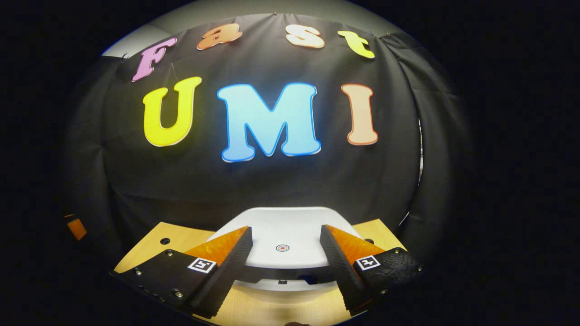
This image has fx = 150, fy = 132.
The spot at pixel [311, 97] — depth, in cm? It's roughly 42.9 centimetres from the lens.
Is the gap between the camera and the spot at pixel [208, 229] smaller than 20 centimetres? no
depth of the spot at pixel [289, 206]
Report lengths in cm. Depth: 51.6 centimetres.
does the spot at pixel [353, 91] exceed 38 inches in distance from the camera no
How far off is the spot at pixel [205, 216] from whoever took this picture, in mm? Around 478 millimetres.
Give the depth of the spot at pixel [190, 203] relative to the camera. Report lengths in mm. About 456 millimetres from the camera.
